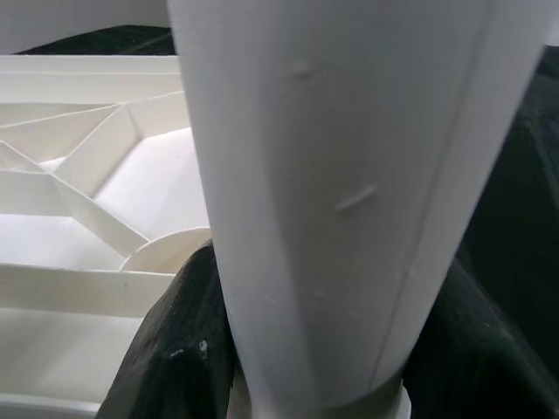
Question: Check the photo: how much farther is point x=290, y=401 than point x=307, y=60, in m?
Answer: 0.021

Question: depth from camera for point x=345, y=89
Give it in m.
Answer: 0.042

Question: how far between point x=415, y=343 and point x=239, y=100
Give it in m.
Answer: 0.050

